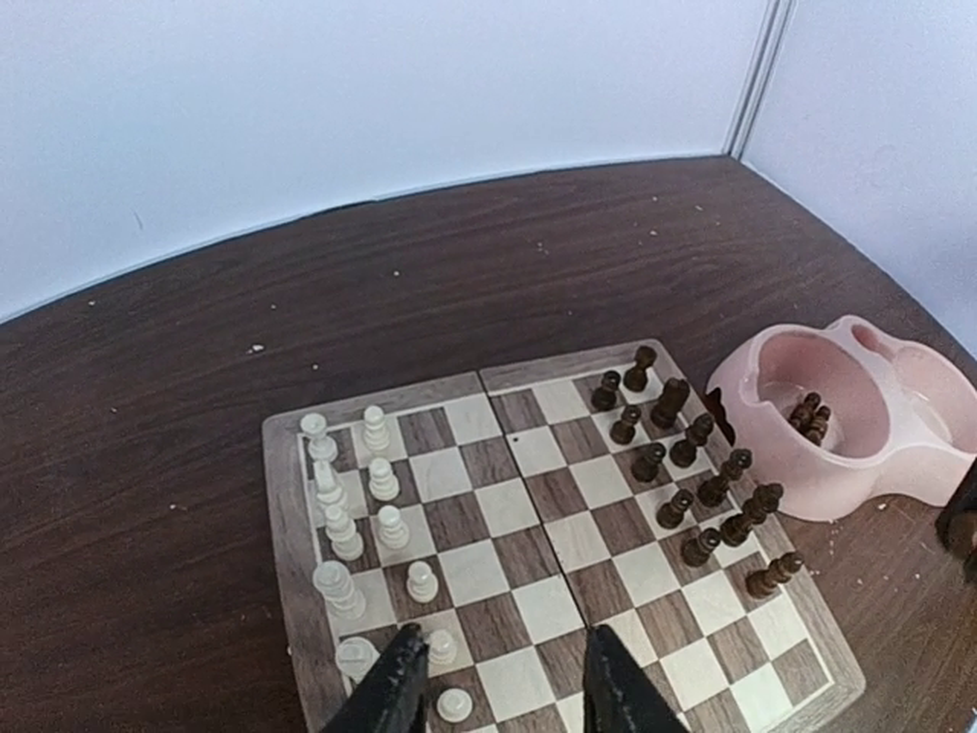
Should you shift left or right to be lined up with the board @ (x=541, y=538)?
[A] left
[B] right
B

Should you shift left or right to be lined up with the pink double bowl @ (x=901, y=435)?
[A] right
[B] left
A

Should you shift left or right to be lined up with the dark pawn @ (x=635, y=377)?
[A] left
[B] right
B

Tell me whether the jaws would still fall short of the dark pawn @ (x=635, y=377) once pushed 53 cm along their axis.
[A] Yes
[B] No
B

Along the gripper's pointing direction, would the pink double bowl @ (x=901, y=435) lie beyond a 40 cm advance?
[A] No
[B] Yes
A

how far forward along the tool axis is the board @ (x=541, y=538) relative to the finger tips
[A] 14.4 cm
[B] 6.6 cm
A

